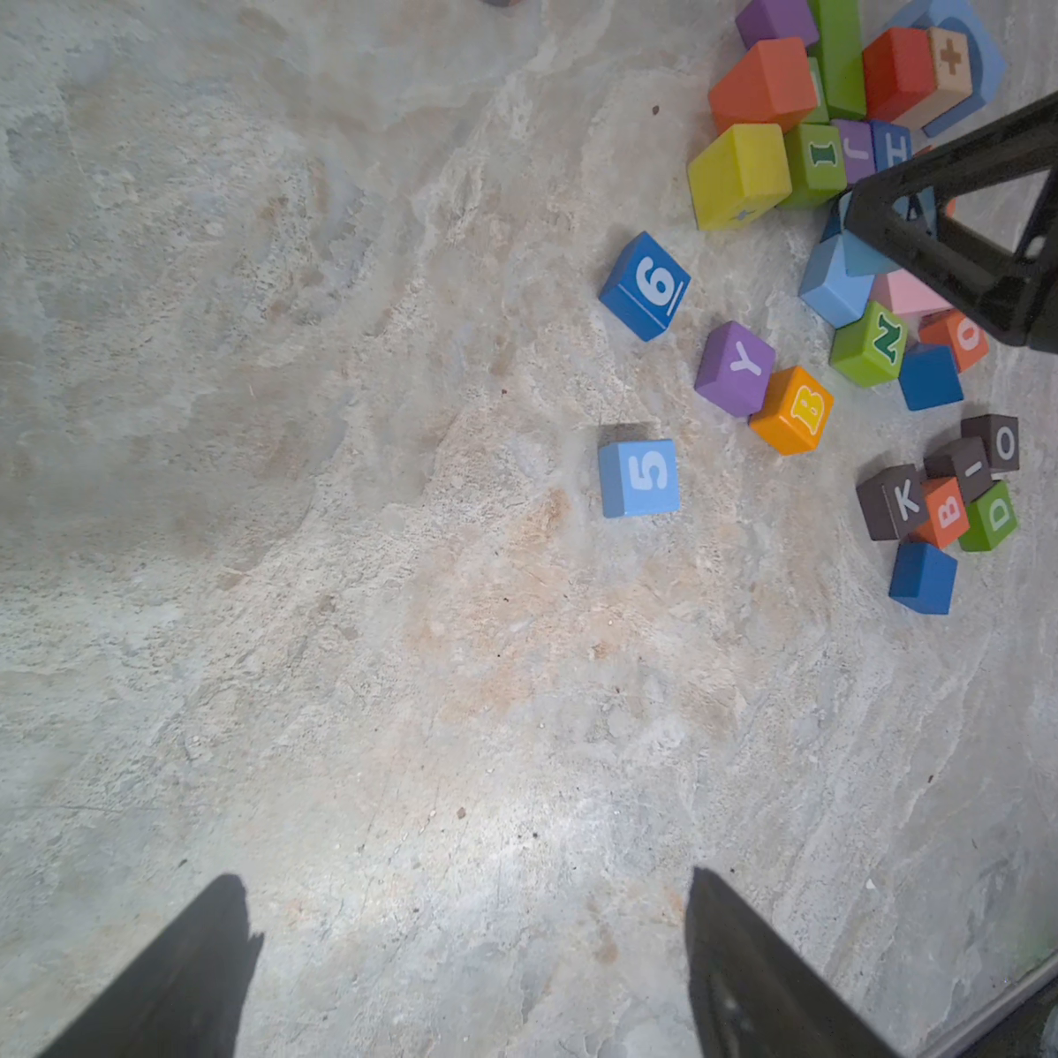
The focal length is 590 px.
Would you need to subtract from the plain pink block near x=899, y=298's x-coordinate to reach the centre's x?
yes
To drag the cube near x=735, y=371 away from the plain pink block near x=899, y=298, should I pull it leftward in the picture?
yes
